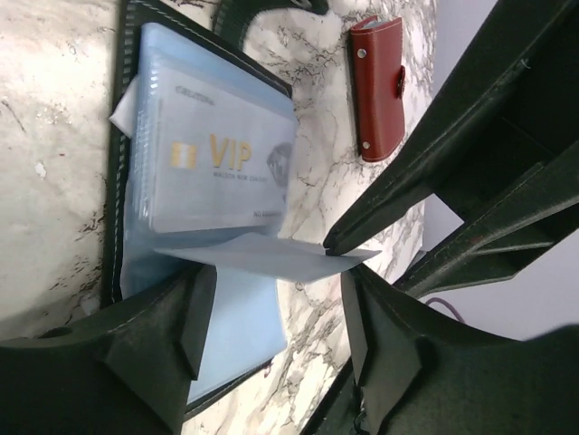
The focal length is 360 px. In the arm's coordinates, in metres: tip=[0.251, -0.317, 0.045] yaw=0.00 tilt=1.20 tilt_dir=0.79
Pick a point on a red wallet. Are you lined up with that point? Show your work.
Red wallet: at (376, 40)
Where the gripper would land if it went straight down: (276, 266)
Gap right in the picture ≈ 0.150 m
Gap up in the picture ≈ 0.134 m
Picture right, in the arm's axes = (cos(yaw), sin(yaw)) = (cos(0.00), sin(0.00)) = (1.000, 0.000)
Picture up, in the arm's axes = (-sin(yaw), cos(yaw)) = (0.000, 1.000)
Move = gap right × picture right + gap up × picture up = 0.150 × (1.000, 0.000) + 0.134 × (0.000, 1.000) = (0.150, 0.134) m
Target = tip + move = (0.251, -0.317) + (0.150, 0.134) = (0.401, -0.183) m
Length of the move = √(0.150² + 0.134²) = 0.201 m
Lined up (within 0.02 m)? 0.201 ≥ 0.02, so no
